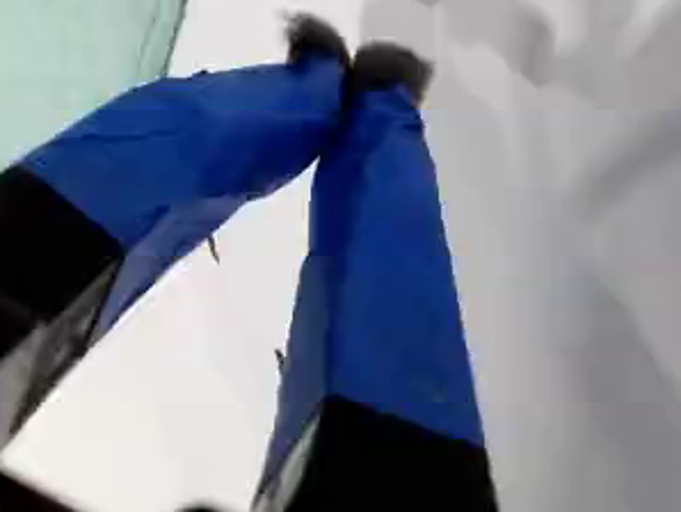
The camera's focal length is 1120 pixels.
- the surface at (519, 186) distance from lens: 193 millimeters
- the surface at (270, 248)/the surface at (501, 138) farther from lens: the surface at (270, 248)
- larger camera distance the surface at (243, 266) or the surface at (647, 442): the surface at (243, 266)
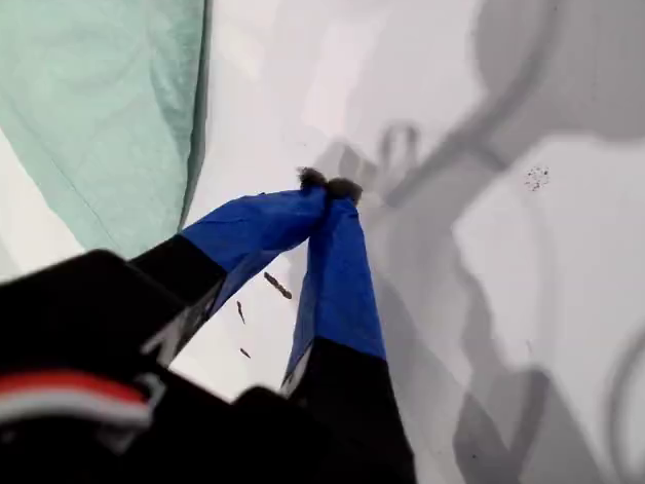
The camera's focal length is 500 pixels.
- the surface at (45, 115) distance from lens: 326 millimeters
- the surface at (255, 141)/the surface at (374, 59) farther from lens: the surface at (255, 141)
- larger camera distance the surface at (426, 397) or the surface at (20, 209): the surface at (20, 209)
